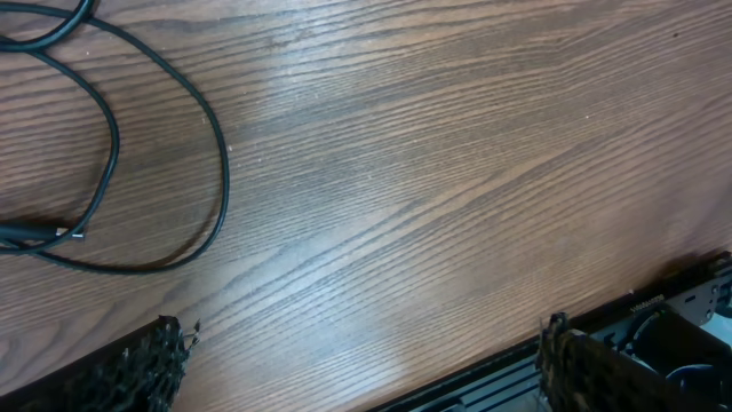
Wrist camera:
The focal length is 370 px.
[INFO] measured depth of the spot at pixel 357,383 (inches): 13.8
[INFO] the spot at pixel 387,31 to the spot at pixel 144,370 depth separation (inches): 6.3
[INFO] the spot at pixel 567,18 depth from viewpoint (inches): 10.8
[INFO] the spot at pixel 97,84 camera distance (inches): 8.1
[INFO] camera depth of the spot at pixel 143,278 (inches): 10.0
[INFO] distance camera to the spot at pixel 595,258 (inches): 15.1
